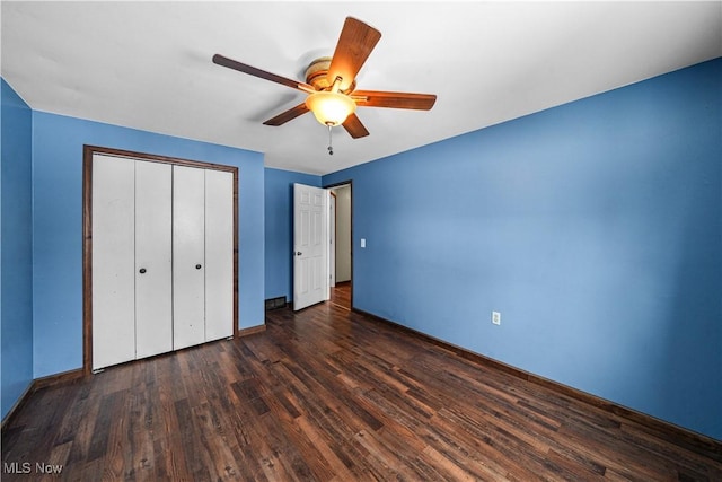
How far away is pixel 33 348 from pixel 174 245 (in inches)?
49.8

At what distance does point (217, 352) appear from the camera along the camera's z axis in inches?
110

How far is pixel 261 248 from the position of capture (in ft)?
11.2

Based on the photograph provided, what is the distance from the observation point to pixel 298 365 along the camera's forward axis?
8.27 feet

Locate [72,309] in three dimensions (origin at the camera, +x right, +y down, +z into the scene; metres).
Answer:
(-2.55, 0.61, 2.30)

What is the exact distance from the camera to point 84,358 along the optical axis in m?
2.34

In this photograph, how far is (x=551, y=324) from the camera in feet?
7.09

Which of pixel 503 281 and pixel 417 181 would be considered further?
pixel 417 181

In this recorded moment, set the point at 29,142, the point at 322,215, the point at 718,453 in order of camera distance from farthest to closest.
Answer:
the point at 322,215 > the point at 29,142 > the point at 718,453

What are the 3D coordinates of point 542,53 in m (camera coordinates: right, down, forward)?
(1.03, -1.06, 1.48)

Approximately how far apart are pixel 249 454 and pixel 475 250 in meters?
2.44

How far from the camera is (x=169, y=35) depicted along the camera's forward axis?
1.36 m

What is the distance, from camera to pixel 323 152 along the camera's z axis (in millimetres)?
3359

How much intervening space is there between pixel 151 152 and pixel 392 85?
8.18ft

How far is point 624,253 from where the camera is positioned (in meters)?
1.83

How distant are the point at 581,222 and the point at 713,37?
1.14 metres

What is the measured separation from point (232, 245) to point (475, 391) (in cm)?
294

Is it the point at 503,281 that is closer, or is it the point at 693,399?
the point at 693,399

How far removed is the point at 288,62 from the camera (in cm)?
155

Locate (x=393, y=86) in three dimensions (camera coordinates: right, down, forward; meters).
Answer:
(0.22, -1.07, 1.80)

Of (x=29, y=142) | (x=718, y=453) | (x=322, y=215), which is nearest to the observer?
(x=718, y=453)

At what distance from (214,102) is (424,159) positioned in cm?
219

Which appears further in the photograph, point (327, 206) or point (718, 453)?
point (327, 206)
